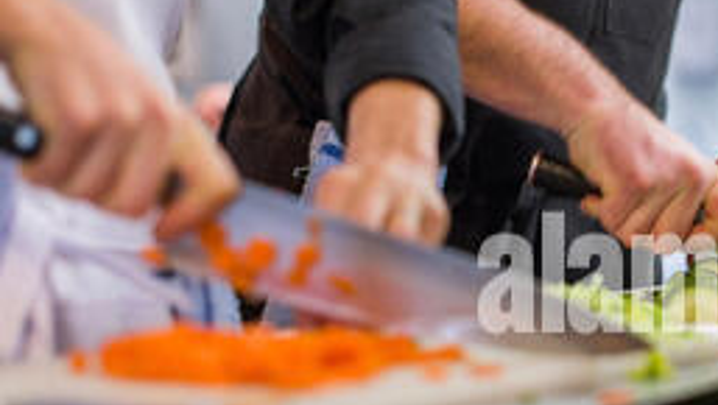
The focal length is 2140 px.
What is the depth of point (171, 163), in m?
0.983
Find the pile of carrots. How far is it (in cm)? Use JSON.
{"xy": [269, 358], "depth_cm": 93.7}
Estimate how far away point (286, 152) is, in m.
1.477
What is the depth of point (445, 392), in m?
0.932
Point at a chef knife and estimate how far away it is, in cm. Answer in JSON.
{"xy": [384, 280], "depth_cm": 102.6}
